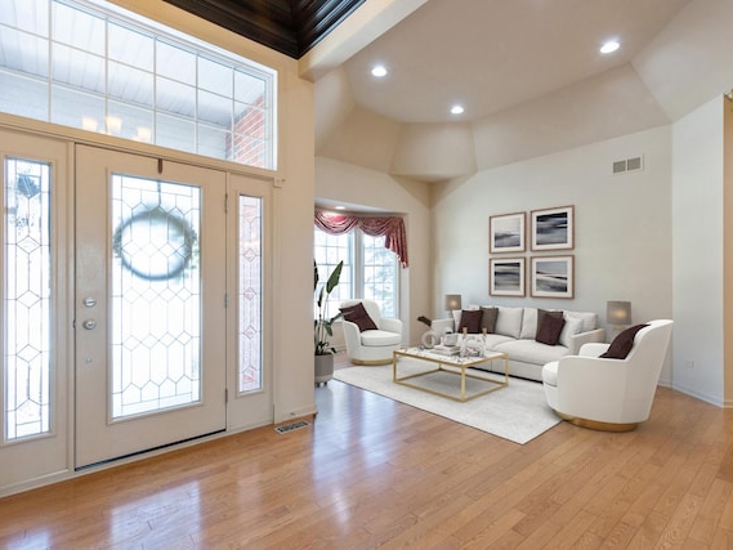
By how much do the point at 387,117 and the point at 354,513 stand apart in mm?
5386

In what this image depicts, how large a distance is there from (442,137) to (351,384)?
4.26 metres

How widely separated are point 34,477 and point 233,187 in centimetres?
240

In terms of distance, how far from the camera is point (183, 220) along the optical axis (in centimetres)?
305

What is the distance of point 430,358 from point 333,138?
11.6 ft

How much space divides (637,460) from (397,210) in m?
5.14

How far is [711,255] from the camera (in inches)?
158

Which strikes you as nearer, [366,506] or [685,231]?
[366,506]

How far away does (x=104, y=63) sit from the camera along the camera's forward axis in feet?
9.04

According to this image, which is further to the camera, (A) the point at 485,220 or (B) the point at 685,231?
(A) the point at 485,220

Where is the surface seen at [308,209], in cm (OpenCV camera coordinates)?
(-56, -64, 370)

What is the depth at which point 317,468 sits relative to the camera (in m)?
2.68

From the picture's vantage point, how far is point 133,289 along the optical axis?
9.32ft

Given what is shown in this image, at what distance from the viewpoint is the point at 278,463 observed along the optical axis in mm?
2765

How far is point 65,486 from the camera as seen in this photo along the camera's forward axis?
2482 mm

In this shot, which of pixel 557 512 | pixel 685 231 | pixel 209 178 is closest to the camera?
pixel 557 512

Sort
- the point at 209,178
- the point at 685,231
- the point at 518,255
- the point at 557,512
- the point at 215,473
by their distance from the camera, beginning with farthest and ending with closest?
the point at 518,255, the point at 685,231, the point at 209,178, the point at 215,473, the point at 557,512

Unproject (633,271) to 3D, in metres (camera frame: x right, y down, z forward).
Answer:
(3.52, -0.05, 4.94)

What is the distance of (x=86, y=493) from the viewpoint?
240 centimetres

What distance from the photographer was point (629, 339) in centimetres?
318

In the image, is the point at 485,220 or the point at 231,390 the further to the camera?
the point at 485,220

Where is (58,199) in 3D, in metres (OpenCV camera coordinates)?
(-2.01, -0.50, 2.53)

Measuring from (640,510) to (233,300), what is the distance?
3.15 meters
